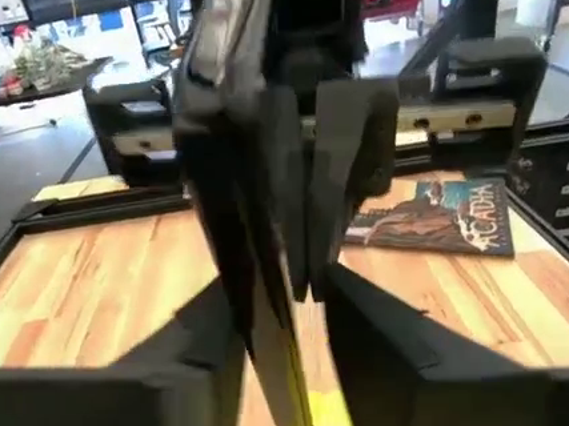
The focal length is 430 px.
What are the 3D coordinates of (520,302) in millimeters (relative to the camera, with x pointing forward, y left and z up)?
(452, -236, -90)

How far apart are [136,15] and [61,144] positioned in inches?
58.96

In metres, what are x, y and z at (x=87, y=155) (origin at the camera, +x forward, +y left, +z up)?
(3.274, 1.554, 0.456)

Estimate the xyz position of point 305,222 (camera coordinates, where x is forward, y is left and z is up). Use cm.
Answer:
(14.5, -0.7, -0.3)

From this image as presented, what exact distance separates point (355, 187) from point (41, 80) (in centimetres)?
236.7

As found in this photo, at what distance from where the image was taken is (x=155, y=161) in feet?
0.686

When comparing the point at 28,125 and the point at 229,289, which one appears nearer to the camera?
the point at 229,289

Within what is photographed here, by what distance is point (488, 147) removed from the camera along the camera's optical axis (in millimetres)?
193

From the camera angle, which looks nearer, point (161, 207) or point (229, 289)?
point (229, 289)

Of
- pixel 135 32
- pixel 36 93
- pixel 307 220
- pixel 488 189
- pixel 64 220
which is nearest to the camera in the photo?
pixel 307 220

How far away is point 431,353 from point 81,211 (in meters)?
0.749

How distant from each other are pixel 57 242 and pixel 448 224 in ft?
1.903

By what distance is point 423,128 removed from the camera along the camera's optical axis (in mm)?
188

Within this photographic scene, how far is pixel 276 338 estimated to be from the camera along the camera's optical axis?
87mm

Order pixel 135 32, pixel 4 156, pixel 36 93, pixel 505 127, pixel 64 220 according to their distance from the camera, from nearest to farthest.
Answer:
pixel 505 127 → pixel 64 220 → pixel 36 93 → pixel 4 156 → pixel 135 32

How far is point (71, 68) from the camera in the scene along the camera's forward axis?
6.972 ft

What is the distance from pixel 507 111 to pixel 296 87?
8.4cm

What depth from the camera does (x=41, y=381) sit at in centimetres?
3.4

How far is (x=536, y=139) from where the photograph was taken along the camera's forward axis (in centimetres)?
71.4

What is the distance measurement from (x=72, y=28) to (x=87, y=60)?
224.4 centimetres

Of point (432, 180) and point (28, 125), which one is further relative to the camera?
point (28, 125)

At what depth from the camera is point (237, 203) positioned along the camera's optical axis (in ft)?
0.215

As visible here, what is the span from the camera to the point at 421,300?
0.470 m
